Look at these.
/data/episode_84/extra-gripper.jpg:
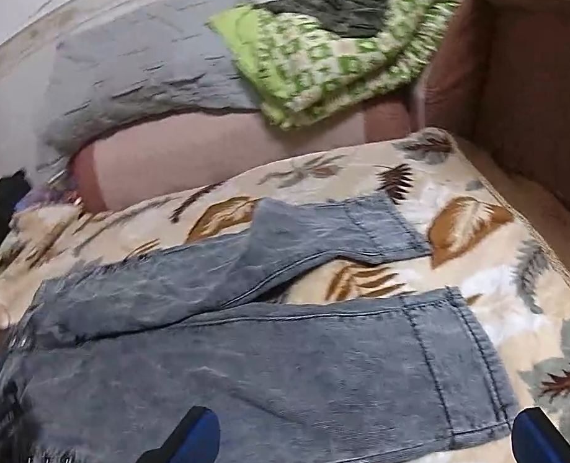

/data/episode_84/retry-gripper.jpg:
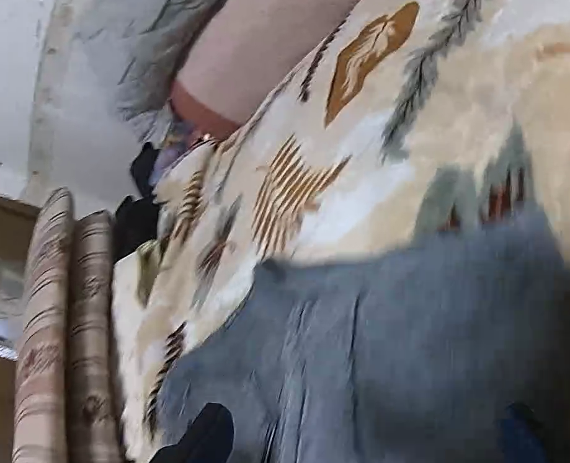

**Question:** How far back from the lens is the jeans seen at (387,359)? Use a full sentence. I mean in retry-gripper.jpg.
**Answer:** The distance from the camera to the jeans seen at (387,359) comes out to 6.6 inches.

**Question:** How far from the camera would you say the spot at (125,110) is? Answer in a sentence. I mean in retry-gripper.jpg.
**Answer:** The camera sees the spot at (125,110) at a depth of 29.0 inches.

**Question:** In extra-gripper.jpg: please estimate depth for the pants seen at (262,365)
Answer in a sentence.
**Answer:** The z-distance from the camera to the pants seen at (262,365) is 13.2 inches.

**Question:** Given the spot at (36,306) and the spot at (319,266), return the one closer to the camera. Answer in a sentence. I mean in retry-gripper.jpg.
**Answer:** The nearer to the camera, of the spot at (36,306) and the spot at (319,266), is the spot at (319,266).

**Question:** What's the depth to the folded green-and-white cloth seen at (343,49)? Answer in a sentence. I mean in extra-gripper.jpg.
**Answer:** The z-distance from the camera to the folded green-and-white cloth seen at (343,49) is 26.4 inches.

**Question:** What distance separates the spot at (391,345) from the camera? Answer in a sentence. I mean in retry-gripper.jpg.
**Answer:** The image puts the spot at (391,345) at a depth of 6.6 inches.

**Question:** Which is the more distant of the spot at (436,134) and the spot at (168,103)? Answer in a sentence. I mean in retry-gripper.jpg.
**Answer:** Comparing the spot at (168,103) and the spot at (436,134), the more distant object is the spot at (168,103).

